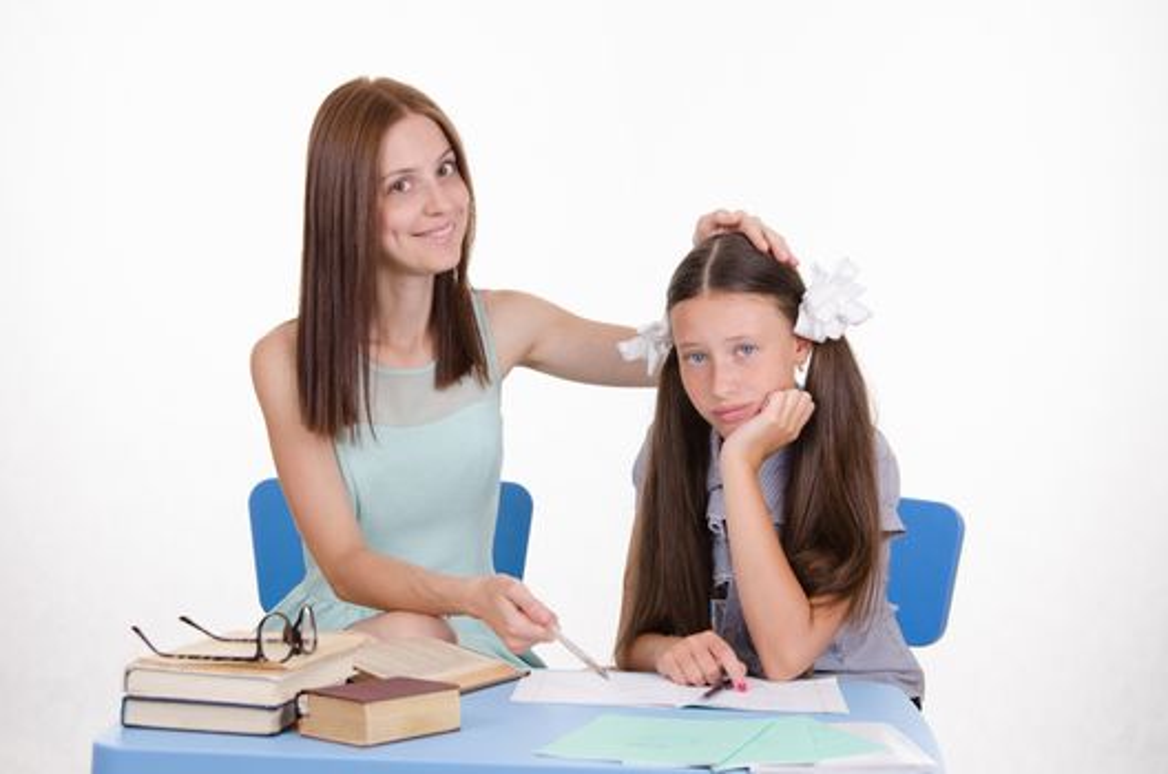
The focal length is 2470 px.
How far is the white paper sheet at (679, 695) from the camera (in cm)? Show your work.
Endpoints: (514, 687), (842, 695)
Physical size ≈ 28.8 cm
Apparent size = √((842 - 514)² + (695 - 687)²) = 328 px
Distance = focal length × physical size / apparent size = 2470 × 28.8 / 328 = 216.9 cm
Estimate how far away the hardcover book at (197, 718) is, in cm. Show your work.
Endpoints: (120, 714), (296, 717)
Physical size ≈ 14.1 cm
Apparent size = √((296 - 120)² + (717 - 714)²) = 176 px
Distance = focal length × physical size / apparent size = 2470 × 14.1 / 176 = 197.9 cm
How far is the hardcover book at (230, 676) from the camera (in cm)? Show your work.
Endpoints: (123, 680), (354, 664)
Physical size ≈ 18.6 cm
Apparent size = √((354 - 123)² + (680 - 664)²) = 232 px
Distance = focal length × physical size / apparent size = 2470 × 18.6 / 232 = 198.0 cm
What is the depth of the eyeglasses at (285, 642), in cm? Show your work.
Endpoints: (143, 644), (318, 631)
Physical size ≈ 14.6 cm
Apparent size = √((318 - 143)² + (644 - 631)²) = 175 px
Distance = focal length × physical size / apparent size = 2470 × 14.6 / 175 = 206.1 cm
